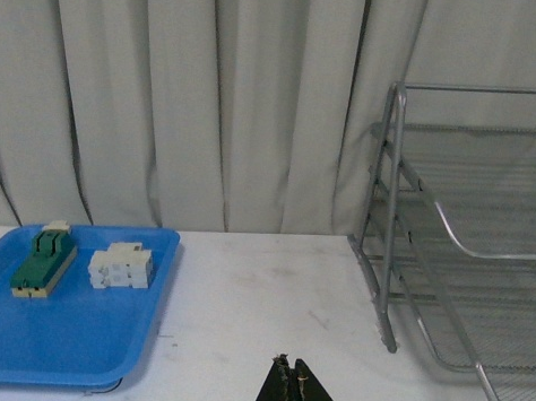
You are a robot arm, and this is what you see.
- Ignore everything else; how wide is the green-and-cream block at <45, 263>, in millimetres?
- Close to 55 millimetres.
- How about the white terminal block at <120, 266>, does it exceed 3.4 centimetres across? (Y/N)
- Y
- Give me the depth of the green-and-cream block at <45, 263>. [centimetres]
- I'd estimate 60.6 centimetres.
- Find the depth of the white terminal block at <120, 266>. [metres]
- 0.596 metres or so.
